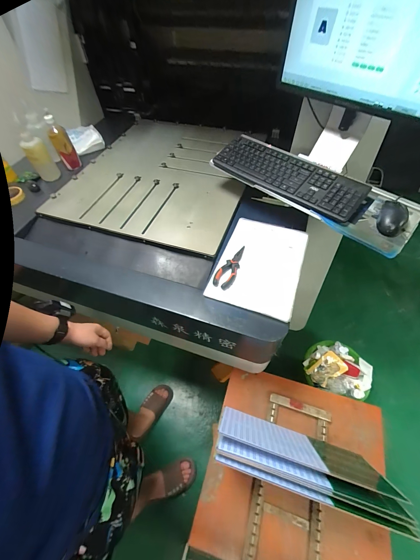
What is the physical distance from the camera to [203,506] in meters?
0.64

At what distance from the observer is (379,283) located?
1547mm

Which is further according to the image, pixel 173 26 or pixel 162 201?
pixel 173 26

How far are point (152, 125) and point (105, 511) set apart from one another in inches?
55.38

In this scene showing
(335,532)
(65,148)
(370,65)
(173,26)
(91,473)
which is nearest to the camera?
(91,473)

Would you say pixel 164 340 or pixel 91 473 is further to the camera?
pixel 164 340

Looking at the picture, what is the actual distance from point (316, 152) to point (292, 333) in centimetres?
107.8

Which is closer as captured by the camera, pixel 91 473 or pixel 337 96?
pixel 91 473

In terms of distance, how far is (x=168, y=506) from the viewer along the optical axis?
1.02 metres

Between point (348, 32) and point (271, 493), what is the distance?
1137 mm

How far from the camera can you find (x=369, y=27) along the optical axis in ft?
1.63

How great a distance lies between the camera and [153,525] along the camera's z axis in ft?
3.09

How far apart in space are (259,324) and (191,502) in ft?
3.28

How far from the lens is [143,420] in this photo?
1123 millimetres

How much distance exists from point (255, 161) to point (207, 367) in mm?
1091

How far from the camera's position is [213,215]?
76.9 centimetres

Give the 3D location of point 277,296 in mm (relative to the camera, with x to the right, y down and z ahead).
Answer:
(171, 41, 599)

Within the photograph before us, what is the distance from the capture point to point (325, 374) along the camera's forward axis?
40.01 inches

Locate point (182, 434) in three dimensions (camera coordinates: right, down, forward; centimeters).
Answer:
(-13.9, 76.8, 118.2)

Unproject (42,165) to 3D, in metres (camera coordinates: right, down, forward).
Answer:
(-0.641, -0.436, 0.911)

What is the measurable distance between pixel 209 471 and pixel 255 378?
0.967ft

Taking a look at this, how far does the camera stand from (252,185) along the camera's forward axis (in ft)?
2.34

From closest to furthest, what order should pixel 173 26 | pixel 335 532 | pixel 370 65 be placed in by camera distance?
1. pixel 370 65
2. pixel 335 532
3. pixel 173 26
